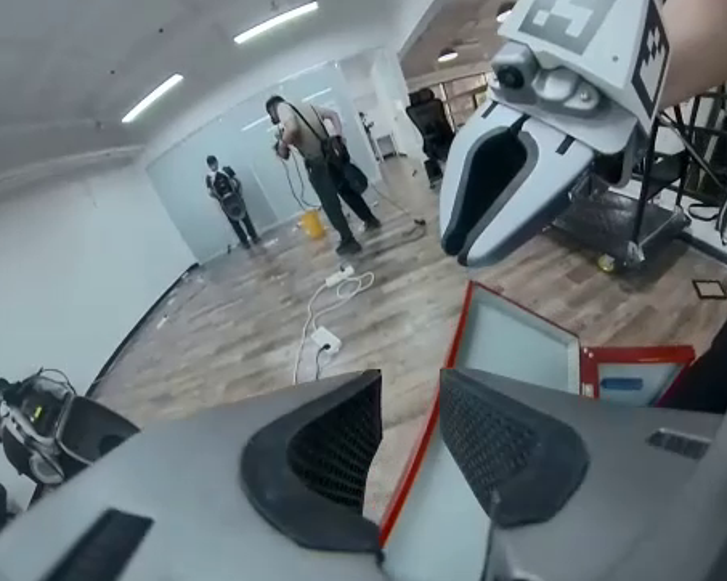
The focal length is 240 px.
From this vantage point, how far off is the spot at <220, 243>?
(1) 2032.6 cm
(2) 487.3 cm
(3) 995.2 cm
2
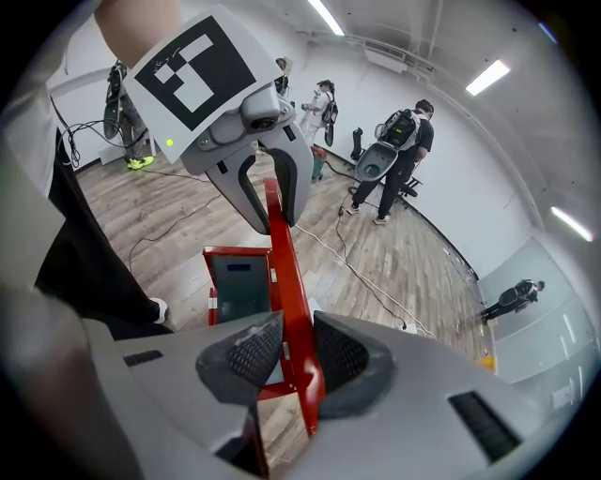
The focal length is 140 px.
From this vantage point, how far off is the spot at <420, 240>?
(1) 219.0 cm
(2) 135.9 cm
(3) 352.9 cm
1
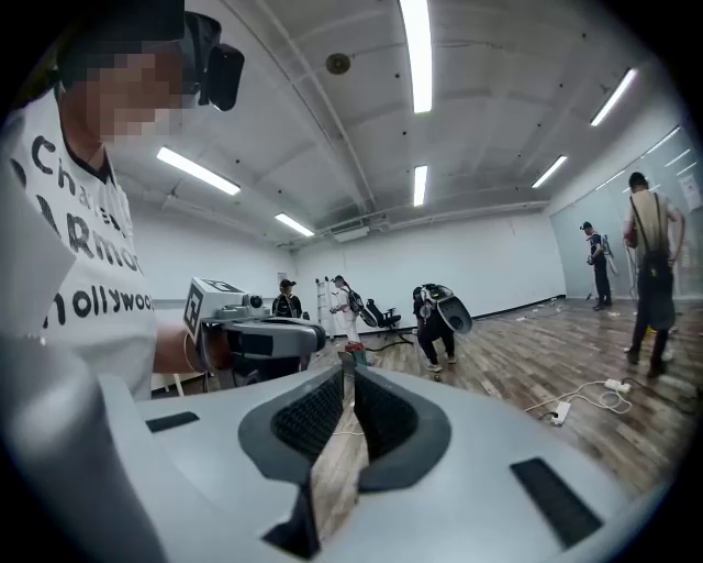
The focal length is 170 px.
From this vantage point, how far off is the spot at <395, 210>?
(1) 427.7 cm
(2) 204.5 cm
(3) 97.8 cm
1
